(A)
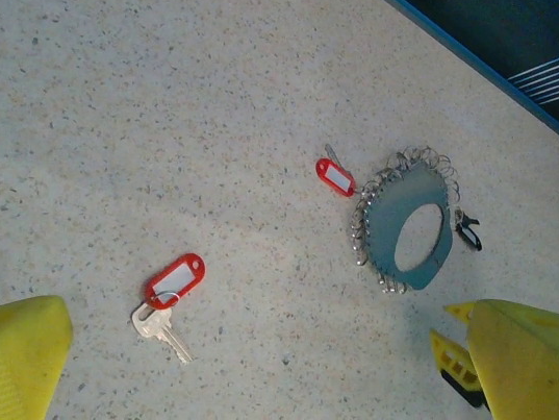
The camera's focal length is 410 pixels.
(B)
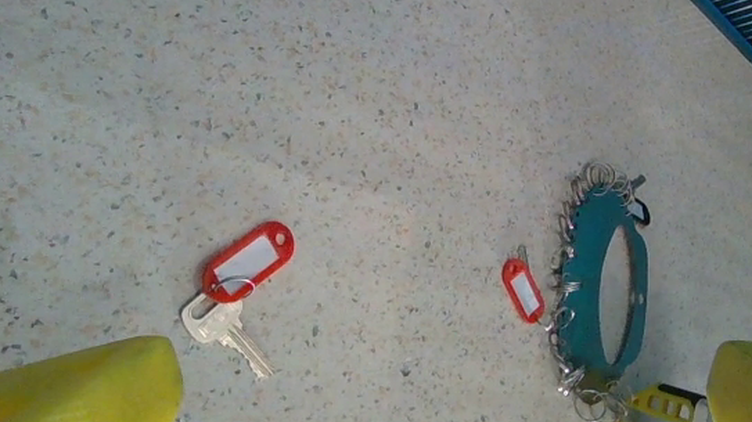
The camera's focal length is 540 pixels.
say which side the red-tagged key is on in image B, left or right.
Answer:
Left
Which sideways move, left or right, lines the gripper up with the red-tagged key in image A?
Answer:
Left
